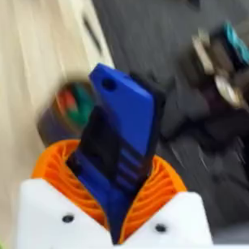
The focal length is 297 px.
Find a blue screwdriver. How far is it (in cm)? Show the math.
Location: (117, 149)
Opposite edges: (78, 145), (150, 165)
Apparent size = sqrt((150 - 78)**2 + (165 - 145)**2) = 75 px
Actual size ~ 4.4 cm
Depth = focal length * actual size / apparent size = 297 * 4.4 / 75 = 17.4 cm
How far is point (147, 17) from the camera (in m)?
3.642
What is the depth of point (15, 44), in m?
0.639
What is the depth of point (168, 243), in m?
0.128
